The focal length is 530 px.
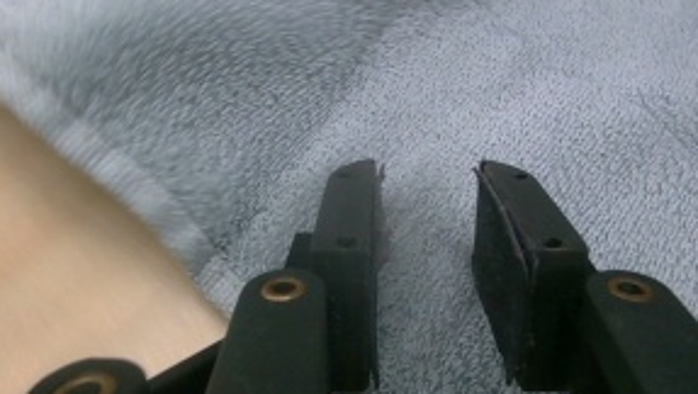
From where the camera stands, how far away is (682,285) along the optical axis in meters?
0.118

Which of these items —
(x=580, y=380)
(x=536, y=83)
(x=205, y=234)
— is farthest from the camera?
(x=536, y=83)

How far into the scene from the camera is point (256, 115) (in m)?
0.128

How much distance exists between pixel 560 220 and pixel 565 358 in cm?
2.1

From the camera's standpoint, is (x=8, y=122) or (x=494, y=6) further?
(x=494, y=6)

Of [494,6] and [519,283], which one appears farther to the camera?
[494,6]

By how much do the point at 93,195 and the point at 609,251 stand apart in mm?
117

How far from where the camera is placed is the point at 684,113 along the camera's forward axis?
154 mm

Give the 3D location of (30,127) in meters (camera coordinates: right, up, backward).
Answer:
(-0.074, 0.016, -0.126)

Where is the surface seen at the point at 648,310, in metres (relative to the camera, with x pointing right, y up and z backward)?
(0.037, -0.014, -0.064)

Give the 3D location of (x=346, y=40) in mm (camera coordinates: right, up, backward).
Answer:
(-1, 45, -148)

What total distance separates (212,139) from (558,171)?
86 millimetres

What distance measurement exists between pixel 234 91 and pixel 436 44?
0.214 ft

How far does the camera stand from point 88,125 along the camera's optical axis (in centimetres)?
11.9

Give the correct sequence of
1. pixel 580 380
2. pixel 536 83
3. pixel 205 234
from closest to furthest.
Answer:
1. pixel 580 380
2. pixel 205 234
3. pixel 536 83

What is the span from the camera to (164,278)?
0.358 feet

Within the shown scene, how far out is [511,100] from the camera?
0.149 metres

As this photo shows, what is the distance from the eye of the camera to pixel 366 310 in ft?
0.248

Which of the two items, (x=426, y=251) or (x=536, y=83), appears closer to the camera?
(x=426, y=251)

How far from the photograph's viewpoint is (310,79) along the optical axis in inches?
5.44

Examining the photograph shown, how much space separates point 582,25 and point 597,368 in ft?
0.456

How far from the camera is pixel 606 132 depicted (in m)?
0.144
